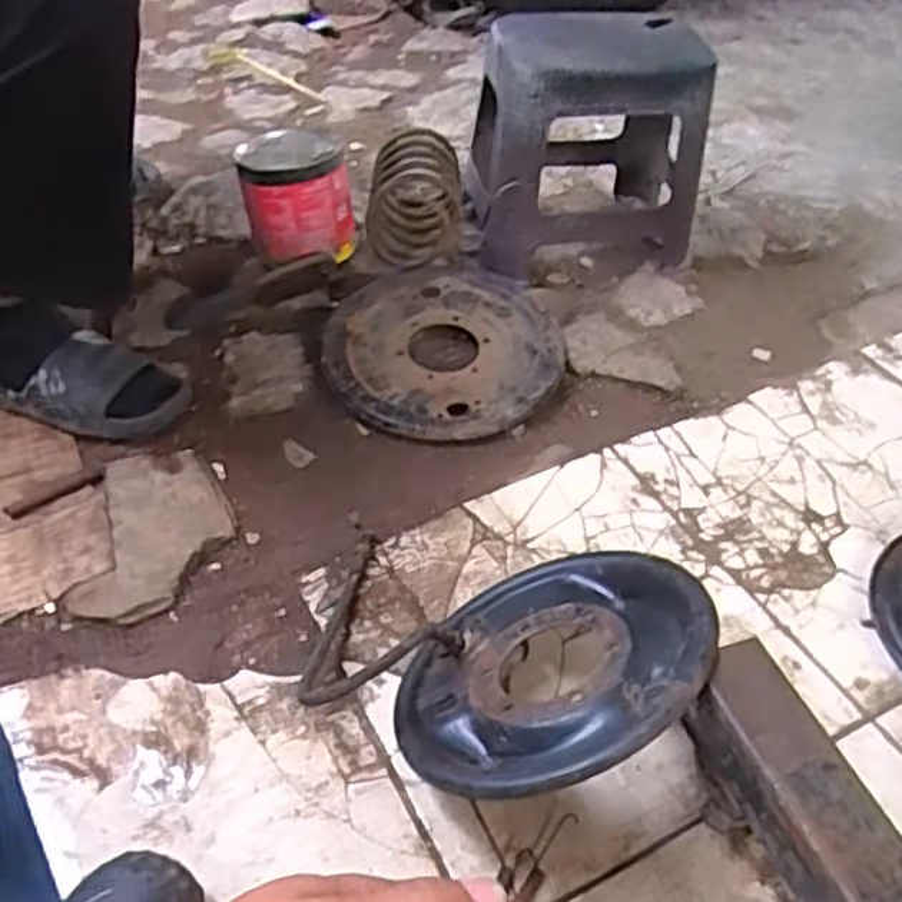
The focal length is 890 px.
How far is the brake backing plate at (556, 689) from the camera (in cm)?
73.3
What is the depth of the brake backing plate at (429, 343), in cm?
116.1
